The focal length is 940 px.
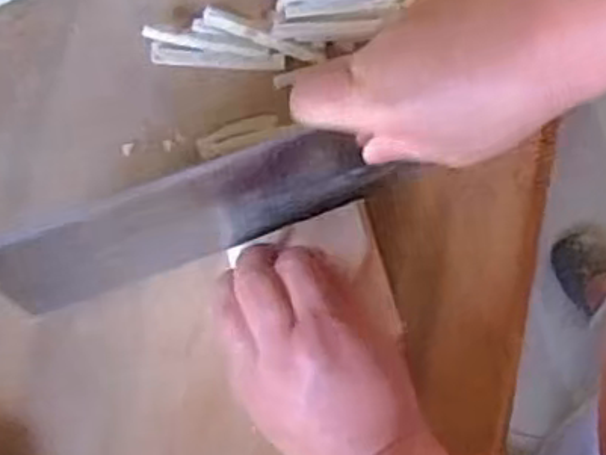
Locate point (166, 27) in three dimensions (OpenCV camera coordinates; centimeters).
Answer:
(-7.8, -11.5, 54.2)

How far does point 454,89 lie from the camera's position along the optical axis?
15.16 inches

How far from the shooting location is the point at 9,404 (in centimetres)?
49.5

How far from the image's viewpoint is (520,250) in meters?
0.513

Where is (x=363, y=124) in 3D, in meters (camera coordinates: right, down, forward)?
(0.026, -0.044, 0.403)

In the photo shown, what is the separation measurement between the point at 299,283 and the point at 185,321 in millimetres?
87

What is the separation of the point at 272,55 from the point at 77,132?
12.1cm

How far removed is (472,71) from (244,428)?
22.4 cm

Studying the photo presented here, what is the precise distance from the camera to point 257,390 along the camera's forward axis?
0.451 metres

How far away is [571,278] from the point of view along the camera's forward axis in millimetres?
1275

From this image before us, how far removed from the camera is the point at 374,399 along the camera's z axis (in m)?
0.440

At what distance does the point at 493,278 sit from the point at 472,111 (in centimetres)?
15.3

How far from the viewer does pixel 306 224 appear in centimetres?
50.7

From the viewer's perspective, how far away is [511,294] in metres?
0.516

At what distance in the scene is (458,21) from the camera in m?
0.389

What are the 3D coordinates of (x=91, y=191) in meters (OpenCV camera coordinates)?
(-0.118, -0.021, 0.531)
